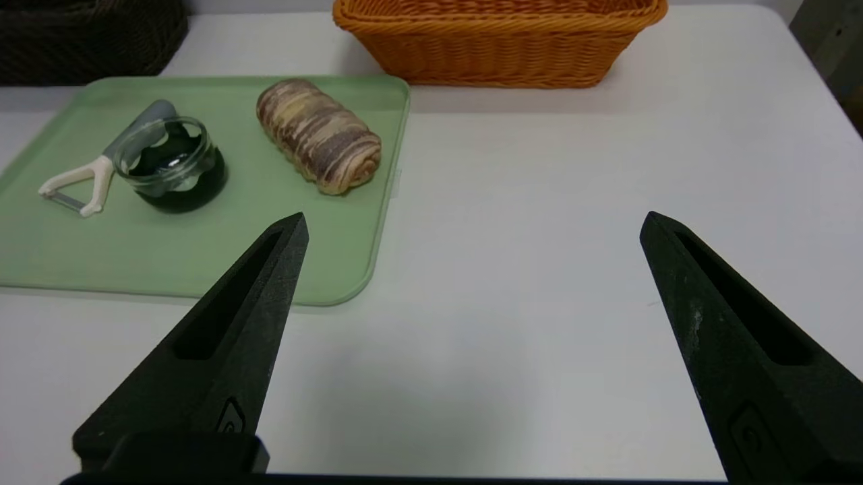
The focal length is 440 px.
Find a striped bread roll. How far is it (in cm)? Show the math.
Location: (325, 139)
Opposite edges: (291, 160), (343, 107)
Size in pixels = sqrt((343 - 291)**2 + (160 - 107)**2) = 74 px
True size ~ 6.5 cm
Depth = focal length * true size / size in pixels = 440 * 6.5 / 74 = 38.6 cm
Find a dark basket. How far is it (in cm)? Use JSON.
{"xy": [73, 41], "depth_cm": 45.0}
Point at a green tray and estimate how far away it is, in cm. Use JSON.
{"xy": [136, 250], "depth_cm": 36.0}
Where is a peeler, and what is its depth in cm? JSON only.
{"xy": [97, 170], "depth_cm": 40.7}
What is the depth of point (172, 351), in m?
0.073
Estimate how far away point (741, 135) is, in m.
0.388
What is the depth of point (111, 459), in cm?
5.4
